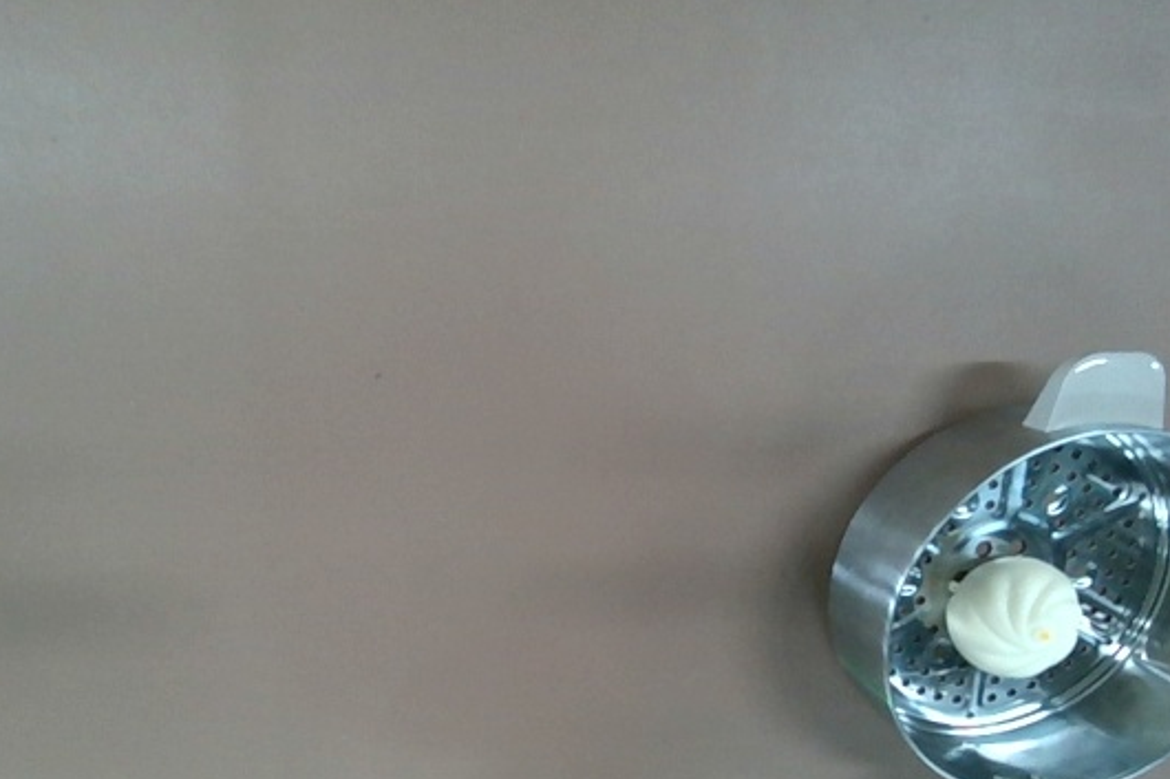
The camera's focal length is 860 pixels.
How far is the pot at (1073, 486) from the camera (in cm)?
54.9
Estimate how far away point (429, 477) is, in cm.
52.8
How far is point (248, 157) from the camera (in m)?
0.47
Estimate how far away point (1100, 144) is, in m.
0.49
